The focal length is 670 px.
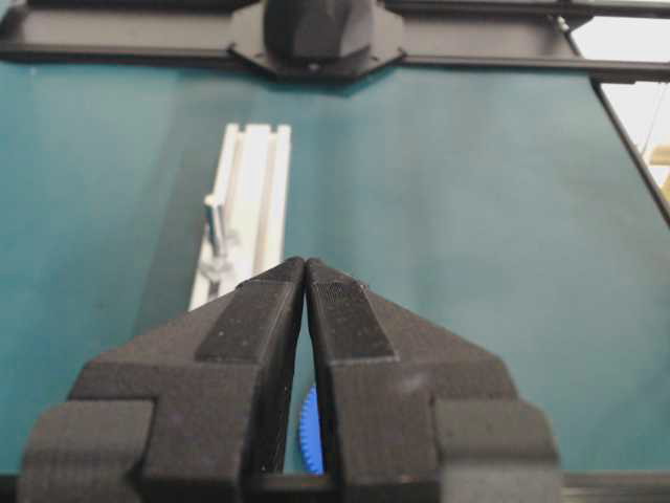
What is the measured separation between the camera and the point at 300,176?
0.62 m

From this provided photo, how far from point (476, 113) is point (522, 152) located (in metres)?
0.08

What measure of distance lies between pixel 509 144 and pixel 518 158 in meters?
0.02

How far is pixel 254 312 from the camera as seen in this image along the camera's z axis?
11.8 centimetres

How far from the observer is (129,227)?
56.3 centimetres

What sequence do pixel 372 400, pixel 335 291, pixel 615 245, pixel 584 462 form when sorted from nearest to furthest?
pixel 372 400 < pixel 335 291 < pixel 584 462 < pixel 615 245

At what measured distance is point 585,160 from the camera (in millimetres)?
658

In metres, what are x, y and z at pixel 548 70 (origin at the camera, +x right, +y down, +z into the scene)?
(0.259, -0.203, 0.766)

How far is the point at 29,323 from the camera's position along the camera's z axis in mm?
486

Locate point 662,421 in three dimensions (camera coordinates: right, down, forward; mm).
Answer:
(223, 115, 434)

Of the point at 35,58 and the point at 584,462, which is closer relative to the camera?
the point at 584,462

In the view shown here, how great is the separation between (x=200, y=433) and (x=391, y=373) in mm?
27

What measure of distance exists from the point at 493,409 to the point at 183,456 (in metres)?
0.04

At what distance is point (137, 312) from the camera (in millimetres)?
498

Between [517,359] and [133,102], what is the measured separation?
0.47 m

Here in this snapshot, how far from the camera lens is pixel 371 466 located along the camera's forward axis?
8.1cm

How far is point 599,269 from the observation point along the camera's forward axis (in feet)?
1.79

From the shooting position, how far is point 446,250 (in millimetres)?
560

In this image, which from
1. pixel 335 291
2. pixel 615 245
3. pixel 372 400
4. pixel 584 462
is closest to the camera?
pixel 372 400

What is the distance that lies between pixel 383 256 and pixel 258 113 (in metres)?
0.23

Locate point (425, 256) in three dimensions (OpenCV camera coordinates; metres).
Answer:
(0.085, 0.008, 0.555)

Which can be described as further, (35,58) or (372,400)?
(35,58)

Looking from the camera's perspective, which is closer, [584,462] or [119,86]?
[584,462]
